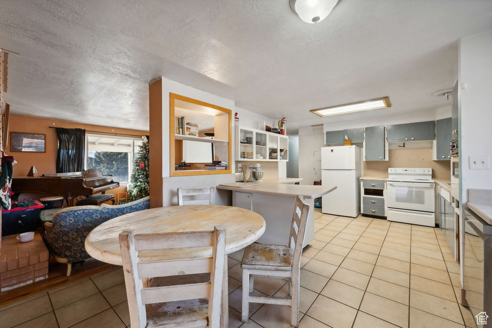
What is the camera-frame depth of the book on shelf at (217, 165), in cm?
319.3
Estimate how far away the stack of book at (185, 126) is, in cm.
268.6
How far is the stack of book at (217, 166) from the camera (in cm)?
320.3
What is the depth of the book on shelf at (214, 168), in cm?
315.6
